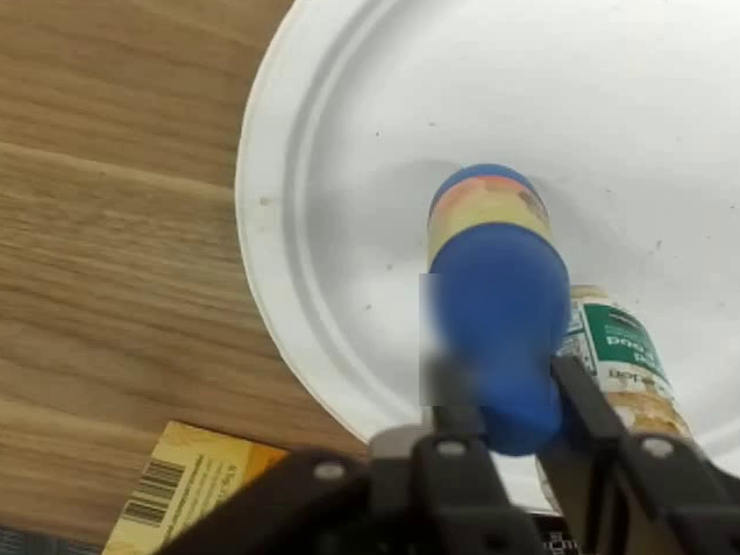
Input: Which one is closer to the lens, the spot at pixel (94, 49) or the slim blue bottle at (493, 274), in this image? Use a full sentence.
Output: Out of the spot at pixel (94, 49) and the slim blue bottle at (493, 274), closest to the camera is the slim blue bottle at (493, 274).
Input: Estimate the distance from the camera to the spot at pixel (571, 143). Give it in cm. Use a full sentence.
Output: In camera coordinates, the spot at pixel (571, 143) has a depth of 27 centimetres.
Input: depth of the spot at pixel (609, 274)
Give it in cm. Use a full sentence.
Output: The spot at pixel (609, 274) is at a depth of 28 centimetres.
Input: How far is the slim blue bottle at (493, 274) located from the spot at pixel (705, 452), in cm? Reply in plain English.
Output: Straight-line distance, the slim blue bottle at (493, 274) to the spot at pixel (705, 452): 14 centimetres.
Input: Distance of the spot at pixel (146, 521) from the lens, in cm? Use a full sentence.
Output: The camera depth at the spot at pixel (146, 521) is 27 centimetres.
